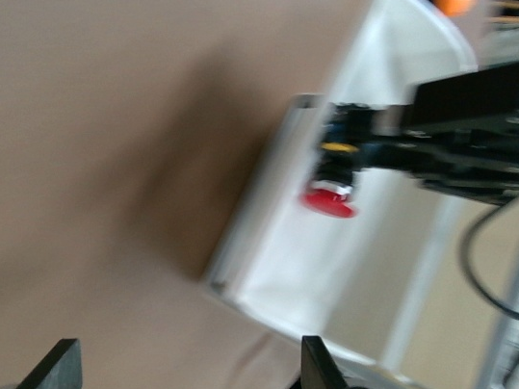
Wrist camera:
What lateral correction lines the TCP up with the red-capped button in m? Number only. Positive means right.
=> +0.103
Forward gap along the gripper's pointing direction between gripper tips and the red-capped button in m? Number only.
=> 0.163
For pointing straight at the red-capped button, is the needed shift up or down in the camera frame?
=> up
